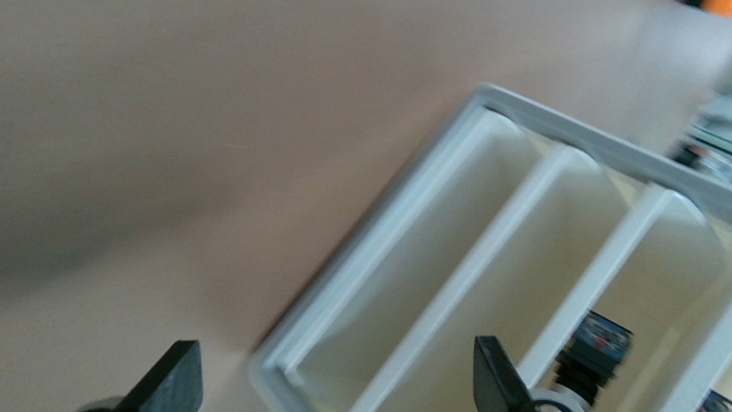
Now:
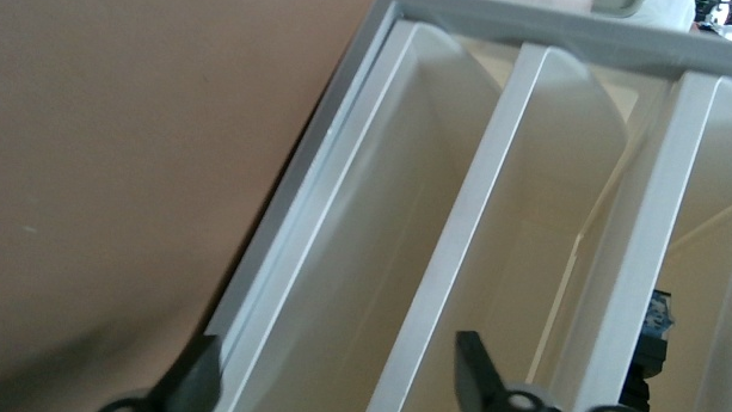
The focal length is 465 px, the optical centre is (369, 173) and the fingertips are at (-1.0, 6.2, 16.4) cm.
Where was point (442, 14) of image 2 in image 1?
[513, 111]
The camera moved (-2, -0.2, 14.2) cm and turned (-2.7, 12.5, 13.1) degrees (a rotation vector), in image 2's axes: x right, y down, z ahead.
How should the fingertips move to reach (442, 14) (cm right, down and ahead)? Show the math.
Match in image 1: (513, 111)
Lens distortion: small
Without the rotation = (513, 111) rotated by (2.7, -12.5, -13.1) degrees = (389, 73)
Disparity in y = 73 - 14 = 59 px
Pixels from centre = 73 - 173 = -100 px
Depth = (focal length * move down - pixels from centre * move ahead) / disparity = (465 * (-0.2) - (-100) * 14.2) / 59 = (-93 - (-1420)) / 59 = 1327 / 59 = 22.5 cm
Right of the camera = (x - centre x) * depth / focal length = (442 - 369) * 22.5 / 465 = 3.5 cm
Down from the camera = (y - centre y) * depth / focal length = (14 - 173) * 22.5 / 465 = -7.7 cm
From the fingertips = (right, down, depth) - fingertips = (3.5, -7.7, 22.5) - (-1.0, 6.2, 16.4) = (4.5, -13.9, 6.1) cm
Is that point where the fingertips would close? no
